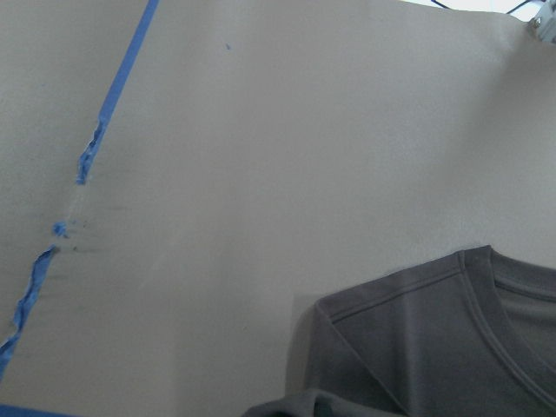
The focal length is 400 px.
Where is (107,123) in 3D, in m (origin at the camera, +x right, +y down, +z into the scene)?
(-0.131, -0.067, 0.310)

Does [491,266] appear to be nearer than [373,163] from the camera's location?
Yes

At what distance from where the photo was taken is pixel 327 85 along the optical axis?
347 millimetres

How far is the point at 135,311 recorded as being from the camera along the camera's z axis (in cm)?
25.1

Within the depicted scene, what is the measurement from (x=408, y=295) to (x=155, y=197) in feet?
0.61

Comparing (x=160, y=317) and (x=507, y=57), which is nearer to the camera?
(x=160, y=317)

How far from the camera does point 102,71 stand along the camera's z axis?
13.04 inches

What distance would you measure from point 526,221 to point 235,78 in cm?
25.6

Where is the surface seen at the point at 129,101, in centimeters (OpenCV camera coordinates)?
(-11.8, -8.7, 32.1)

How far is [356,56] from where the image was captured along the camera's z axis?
365mm

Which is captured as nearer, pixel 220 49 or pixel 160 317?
pixel 160 317

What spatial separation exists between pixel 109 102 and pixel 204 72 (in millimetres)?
81

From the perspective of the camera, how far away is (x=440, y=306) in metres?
0.27

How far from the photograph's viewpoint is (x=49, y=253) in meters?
0.26

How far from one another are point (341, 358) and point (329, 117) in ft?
0.61

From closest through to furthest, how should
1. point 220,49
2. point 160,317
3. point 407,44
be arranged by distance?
point 160,317 → point 220,49 → point 407,44

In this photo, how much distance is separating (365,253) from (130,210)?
0.17m

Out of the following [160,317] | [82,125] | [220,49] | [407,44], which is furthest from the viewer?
[407,44]

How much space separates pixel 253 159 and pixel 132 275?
12.0 centimetres

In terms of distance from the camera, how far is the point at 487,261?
0.28 meters

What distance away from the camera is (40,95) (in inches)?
12.42

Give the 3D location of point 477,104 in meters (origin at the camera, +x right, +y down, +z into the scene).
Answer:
(0.174, -0.093, 0.353)

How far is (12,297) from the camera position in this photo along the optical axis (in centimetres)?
24.8
